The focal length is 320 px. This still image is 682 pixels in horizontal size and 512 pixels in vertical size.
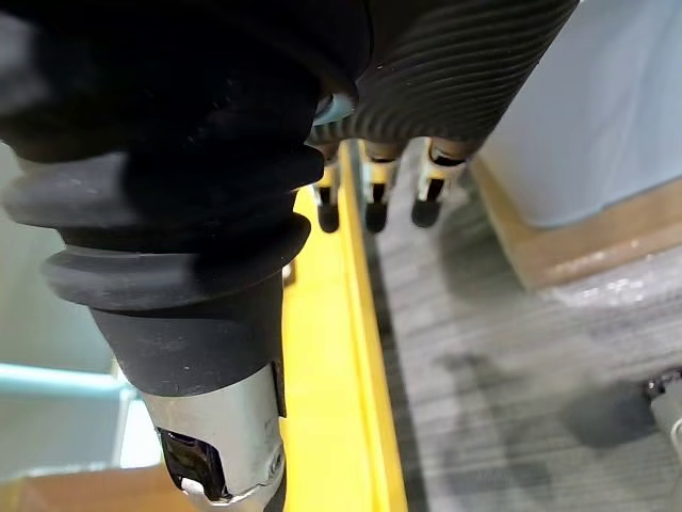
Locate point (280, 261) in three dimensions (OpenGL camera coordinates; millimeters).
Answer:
(-10, 2, -63)

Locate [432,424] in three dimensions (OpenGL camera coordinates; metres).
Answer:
(0.171, -0.265, -0.555)

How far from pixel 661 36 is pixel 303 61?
0.303 meters

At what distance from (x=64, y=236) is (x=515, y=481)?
605 millimetres

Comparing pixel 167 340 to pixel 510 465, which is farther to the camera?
pixel 510 465

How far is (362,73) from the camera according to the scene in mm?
69

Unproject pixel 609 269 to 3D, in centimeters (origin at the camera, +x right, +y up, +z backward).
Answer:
(40.2, 0.1, -46.6)

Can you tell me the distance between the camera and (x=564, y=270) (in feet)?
1.517

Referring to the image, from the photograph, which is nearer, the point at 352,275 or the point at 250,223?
the point at 250,223

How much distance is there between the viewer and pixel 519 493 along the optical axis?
0.460 m

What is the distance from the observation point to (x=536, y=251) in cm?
41.8

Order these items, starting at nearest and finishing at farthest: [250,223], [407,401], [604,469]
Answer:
[250,223] → [604,469] → [407,401]

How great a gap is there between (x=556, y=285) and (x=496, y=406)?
212 mm

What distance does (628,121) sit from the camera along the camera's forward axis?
0.255 meters

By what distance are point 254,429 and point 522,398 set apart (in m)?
0.541

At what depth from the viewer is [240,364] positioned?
0.223ft

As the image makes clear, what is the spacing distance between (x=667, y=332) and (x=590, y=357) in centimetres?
9.3

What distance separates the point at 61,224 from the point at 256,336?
3.8cm

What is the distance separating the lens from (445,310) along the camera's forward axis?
0.601 m

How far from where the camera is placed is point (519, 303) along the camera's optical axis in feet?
1.744

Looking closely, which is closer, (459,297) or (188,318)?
(188,318)

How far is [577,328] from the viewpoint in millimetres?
475

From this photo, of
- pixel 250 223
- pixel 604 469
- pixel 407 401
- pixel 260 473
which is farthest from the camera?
pixel 407 401
